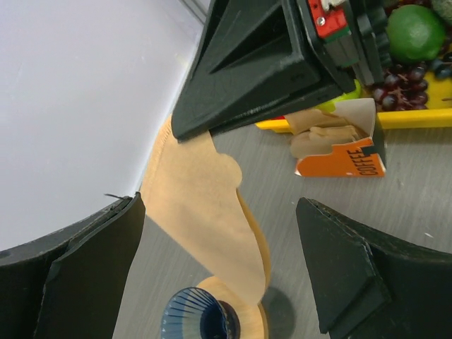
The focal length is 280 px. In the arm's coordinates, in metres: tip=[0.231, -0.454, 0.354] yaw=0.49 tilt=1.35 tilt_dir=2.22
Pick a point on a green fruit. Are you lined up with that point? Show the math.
Green fruit: at (417, 31)
Spot straight below the gripper: (220, 204)
Offset right in the image ~ 0.151 m
Offset up in the image ~ 0.268 m
Image right, in the arm's axes = (cos(yaw), sin(yaw)) = (cos(0.49), sin(0.49)) = (0.882, 0.471)
Image up, in the arm's axes = (-sin(yaw), cos(yaw)) = (-0.471, 0.882)
Move = offset right * image right + offset up * image up = 0.151 * (0.882, 0.471) + 0.268 * (-0.471, 0.882) = (0.007, 0.307) m
Target = tip + move = (0.231, -0.454) + (0.007, 0.307) = (0.238, -0.147) m
Distance to move = sqrt(0.007**2 + 0.307**2) = 0.307 m
Lined up (within 0.02 m)? 0.307 >= 0.02, so no
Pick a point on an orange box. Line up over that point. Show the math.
Orange box: at (361, 158)
Spot straight below the gripper: (220, 204)
Offset right in the image ~ 0.051 m
Offset up in the image ~ 0.118 m
Image right, in the arm's axes = (cos(yaw), sin(yaw)) = (cos(0.49), sin(0.49)) = (0.882, 0.471)
Image up, in the arm's axes = (-sin(yaw), cos(yaw)) = (-0.471, 0.882)
Move = offset right * image right + offset up * image up = 0.051 * (0.882, 0.471) + 0.118 * (-0.471, 0.882) = (-0.011, 0.128) m
Target = tip + move = (0.231, -0.454) + (-0.011, 0.128) = (0.220, -0.326) m
Distance to move = sqrt((-0.011)**2 + 0.128**2) = 0.128 m
Lined up to begin with (within 0.02 m)? 0.128 >= 0.02, so no
